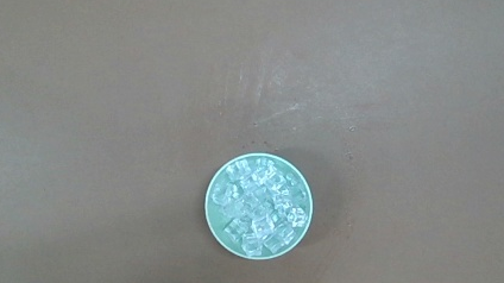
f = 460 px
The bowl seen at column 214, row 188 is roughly 13.6 cm across.
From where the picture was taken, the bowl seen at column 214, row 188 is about 57.7 cm away.
